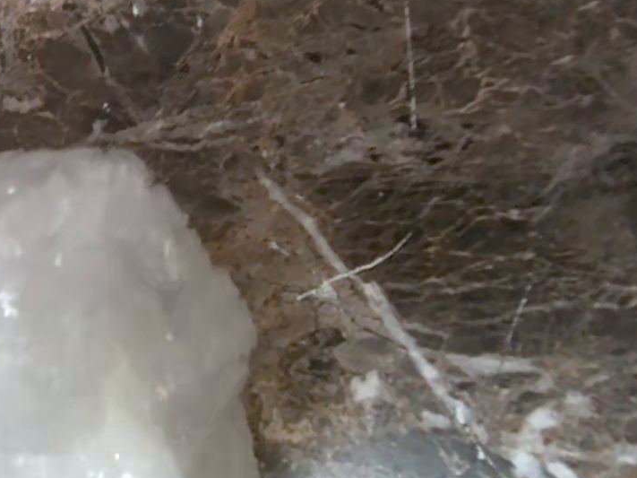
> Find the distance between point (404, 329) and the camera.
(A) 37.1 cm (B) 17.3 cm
B
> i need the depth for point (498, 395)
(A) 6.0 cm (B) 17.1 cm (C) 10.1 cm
B
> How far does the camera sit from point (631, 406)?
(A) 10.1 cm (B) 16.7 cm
B
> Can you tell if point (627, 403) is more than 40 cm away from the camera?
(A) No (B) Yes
A
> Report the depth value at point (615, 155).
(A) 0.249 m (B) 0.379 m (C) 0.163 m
C
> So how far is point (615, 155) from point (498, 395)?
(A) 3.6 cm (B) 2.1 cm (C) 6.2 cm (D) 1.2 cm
C
